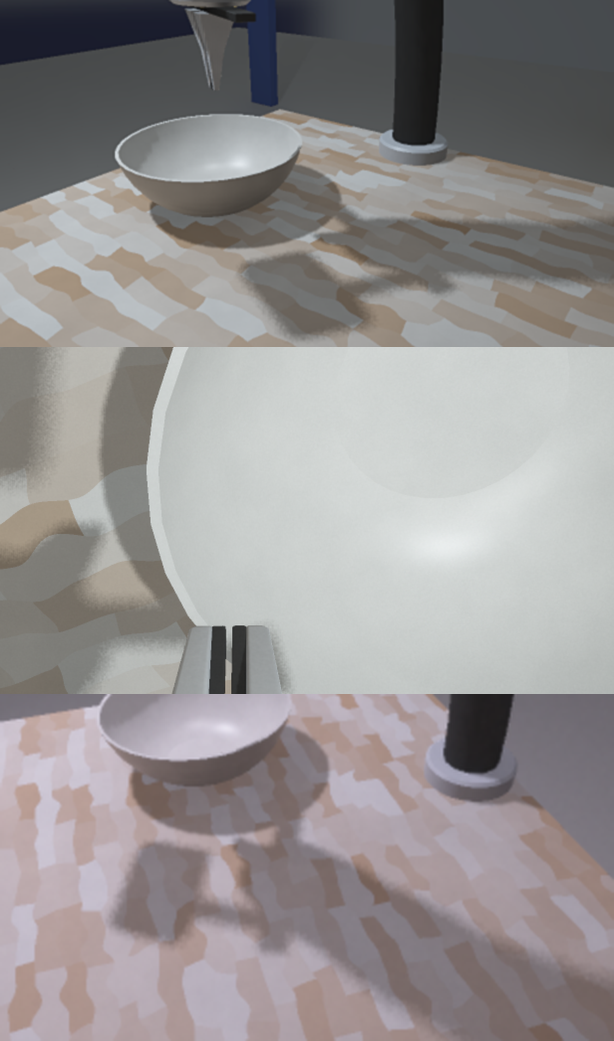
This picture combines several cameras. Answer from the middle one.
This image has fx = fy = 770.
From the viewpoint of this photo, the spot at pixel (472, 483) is 0.276 m away.
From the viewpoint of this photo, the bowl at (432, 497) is 0.277 m away.
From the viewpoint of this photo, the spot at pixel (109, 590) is 0.292 m away.
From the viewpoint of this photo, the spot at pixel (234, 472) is 0.238 m away.
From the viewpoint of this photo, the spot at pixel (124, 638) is 0.305 m away.
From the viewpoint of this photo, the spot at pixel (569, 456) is 0.271 m away.
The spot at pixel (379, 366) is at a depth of 0.248 m.
